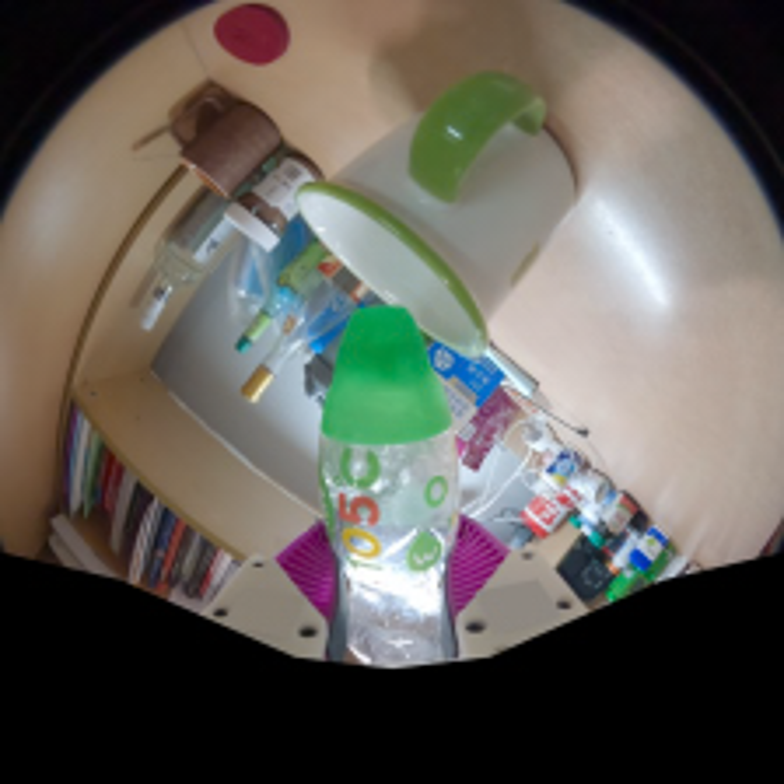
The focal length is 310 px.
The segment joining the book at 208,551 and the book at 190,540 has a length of 3.4 cm.
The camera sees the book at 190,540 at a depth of 36.4 cm.
